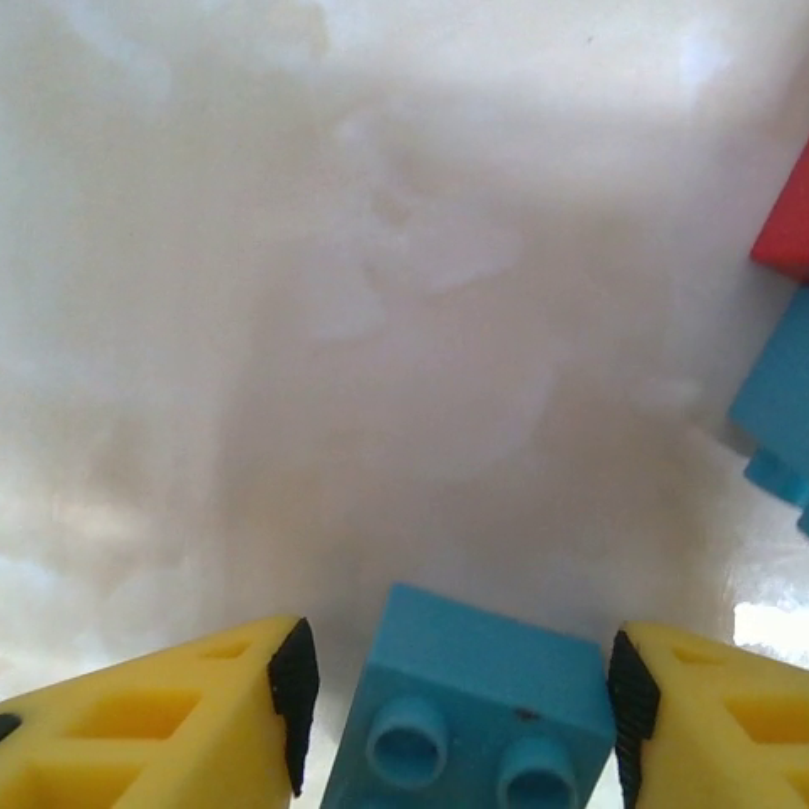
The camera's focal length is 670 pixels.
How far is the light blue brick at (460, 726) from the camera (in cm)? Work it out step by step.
Actual size: about 3.1 cm
Endpoints: (356, 694), (603, 770)
Size in the image = sqrt((603 - 356)^2 + (770 - 694)^2) = 258 px
Depth = focal length * actual size / size in the image = 670 * 3.1 / 258 = 8.1 cm
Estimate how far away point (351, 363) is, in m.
0.090
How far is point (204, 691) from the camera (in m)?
0.070
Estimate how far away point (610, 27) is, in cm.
7.8
